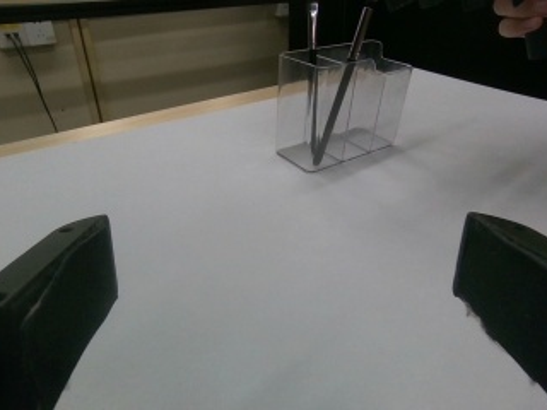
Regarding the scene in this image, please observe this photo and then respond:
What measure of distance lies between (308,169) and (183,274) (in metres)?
0.169

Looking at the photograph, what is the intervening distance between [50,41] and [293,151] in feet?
4.027

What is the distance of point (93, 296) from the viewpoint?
8.0cm

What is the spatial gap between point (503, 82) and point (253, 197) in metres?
1.013

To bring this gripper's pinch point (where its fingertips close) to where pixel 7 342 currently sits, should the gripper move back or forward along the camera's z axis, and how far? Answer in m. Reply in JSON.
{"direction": "back", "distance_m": 0.058}

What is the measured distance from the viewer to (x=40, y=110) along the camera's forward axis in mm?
1270

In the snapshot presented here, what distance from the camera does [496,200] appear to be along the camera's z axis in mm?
334

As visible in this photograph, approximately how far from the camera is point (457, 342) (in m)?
0.211

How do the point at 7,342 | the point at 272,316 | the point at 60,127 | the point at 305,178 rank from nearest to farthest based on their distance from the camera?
the point at 7,342, the point at 272,316, the point at 305,178, the point at 60,127

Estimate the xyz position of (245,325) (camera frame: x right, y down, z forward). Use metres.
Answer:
(-0.016, 0.069, 0.213)

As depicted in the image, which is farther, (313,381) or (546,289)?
(313,381)

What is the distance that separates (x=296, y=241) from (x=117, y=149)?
23.4cm

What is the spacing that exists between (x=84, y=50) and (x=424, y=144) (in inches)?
51.08

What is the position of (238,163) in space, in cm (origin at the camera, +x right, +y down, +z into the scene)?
(-3.6, -4.2, 37.4)

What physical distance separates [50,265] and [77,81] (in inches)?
58.77

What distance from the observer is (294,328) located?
0.212 meters

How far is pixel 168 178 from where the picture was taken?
1.126 feet

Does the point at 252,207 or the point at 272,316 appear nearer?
the point at 272,316

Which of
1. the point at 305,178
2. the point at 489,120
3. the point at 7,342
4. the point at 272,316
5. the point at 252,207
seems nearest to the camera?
the point at 7,342

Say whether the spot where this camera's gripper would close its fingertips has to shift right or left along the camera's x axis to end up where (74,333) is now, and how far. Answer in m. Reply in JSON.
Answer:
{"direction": "left", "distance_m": 0.042}

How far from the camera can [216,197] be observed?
32.1 cm

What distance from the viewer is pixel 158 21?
54.90 inches

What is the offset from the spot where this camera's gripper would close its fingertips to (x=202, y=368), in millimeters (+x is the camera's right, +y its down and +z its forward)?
(-39, 77, 75)

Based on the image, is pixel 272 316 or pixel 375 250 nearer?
pixel 272 316

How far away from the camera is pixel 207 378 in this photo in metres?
0.184

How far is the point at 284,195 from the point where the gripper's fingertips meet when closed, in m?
0.215

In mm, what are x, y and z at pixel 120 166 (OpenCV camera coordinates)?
(-153, -38, 360)
